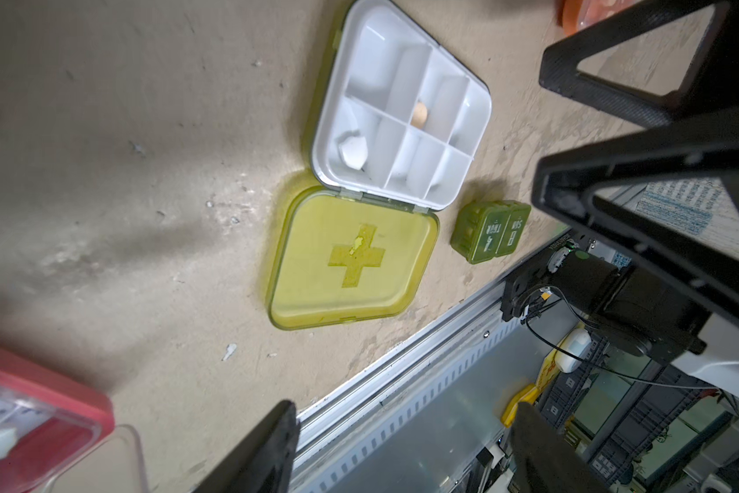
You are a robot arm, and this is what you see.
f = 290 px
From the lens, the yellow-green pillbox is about 13 centimetres away.
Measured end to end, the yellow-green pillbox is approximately 14 centimetres.
